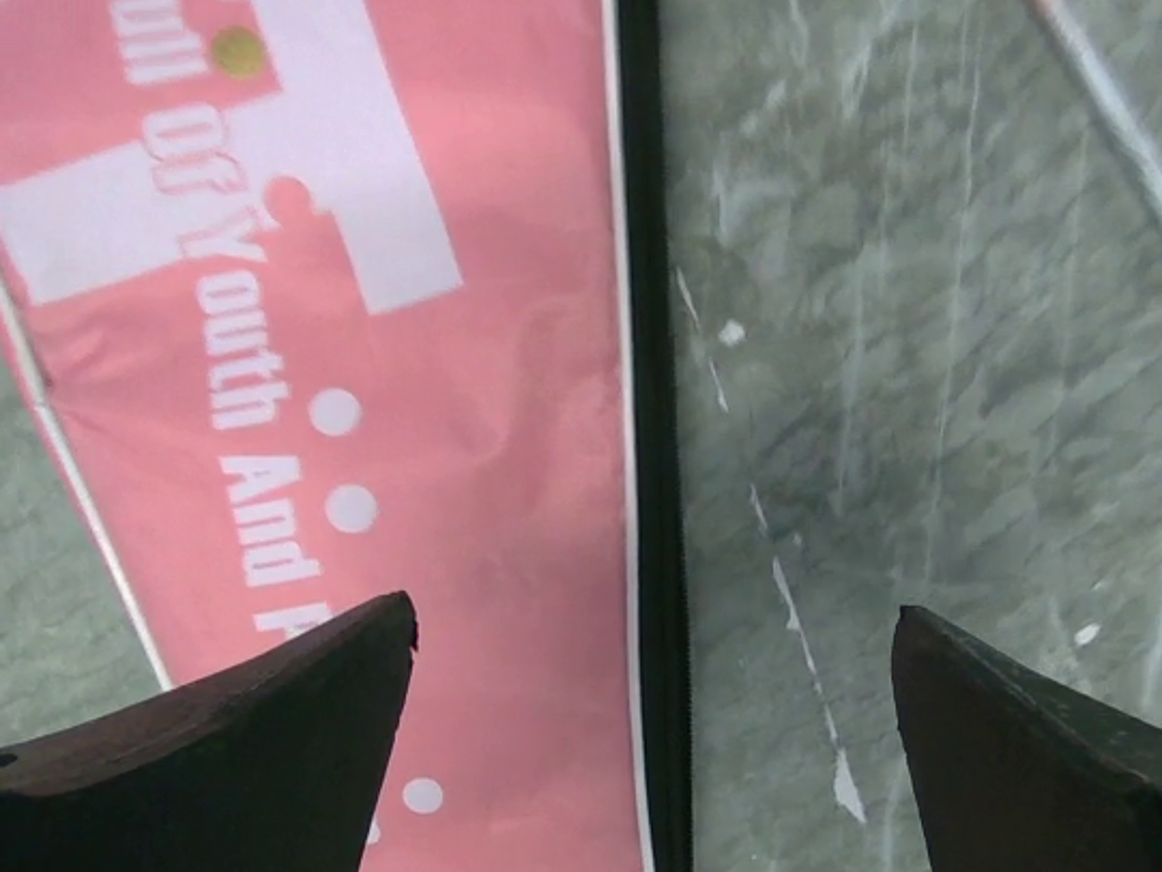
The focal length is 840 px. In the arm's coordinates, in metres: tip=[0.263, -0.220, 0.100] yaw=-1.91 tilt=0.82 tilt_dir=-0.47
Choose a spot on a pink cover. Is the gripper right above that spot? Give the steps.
Pink cover: at (312, 245)
Spot straight below the gripper: (626, 567)
Gap right in the image: about -0.077 m
Gap up in the image: about 0.079 m
Image right, in the arm's axes = (cos(yaw), sin(yaw)) = (cos(-1.91), sin(-1.91)) = (-0.333, -0.943)
Image up, in the arm's axes = (-sin(yaw), cos(yaw)) = (0.943, -0.333)
Move = gap right * image right + gap up * image up = -0.077 * (-0.333, -0.943) + 0.079 * (0.943, -0.333) = (0.100, 0.046) m
Goal = tip + move = (0.263, -0.220) + (0.100, 0.046) = (0.363, -0.174) m
Distance to move = sqrt(0.100^2 + 0.046^2) = 0.110 m
Lined up (within 0.02 m)? 0.110 >= 0.02, so no
